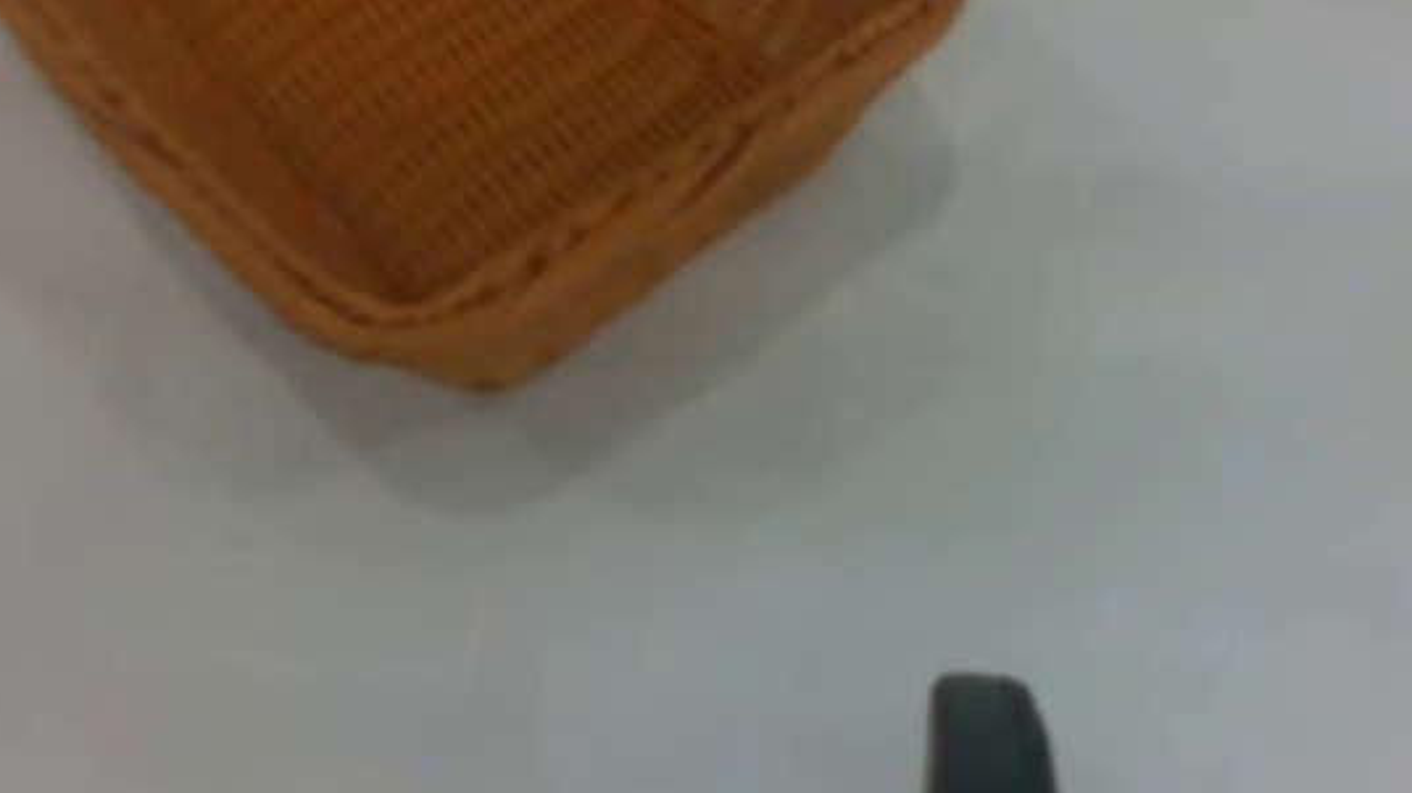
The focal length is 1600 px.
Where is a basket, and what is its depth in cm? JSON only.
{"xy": [462, 32], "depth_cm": 49.9}
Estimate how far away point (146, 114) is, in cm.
37.8
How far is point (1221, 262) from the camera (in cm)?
48.0
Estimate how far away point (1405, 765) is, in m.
0.418
